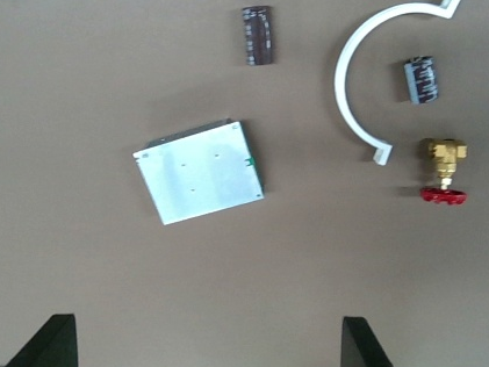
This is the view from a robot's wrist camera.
planar fingertip move to the dark cylindrical capacitor at (x=258, y=18) ... 3.3 cm right, then 19.8 cm up.
the dark cylindrical capacitor at (x=258, y=18) depth along approach from the fingertips ... 33.7 cm.
